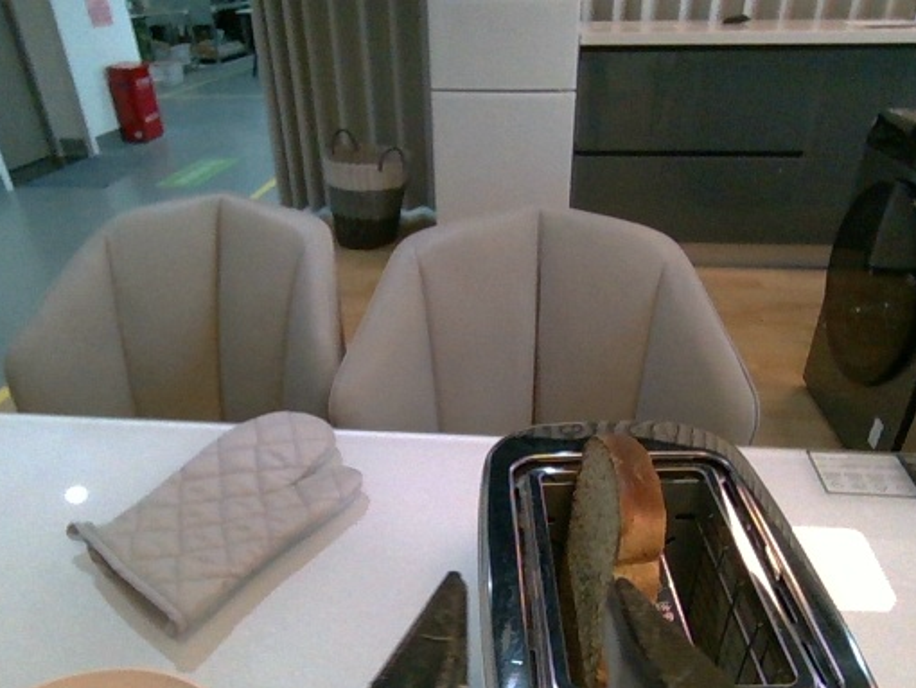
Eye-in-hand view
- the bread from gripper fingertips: 20.0 cm
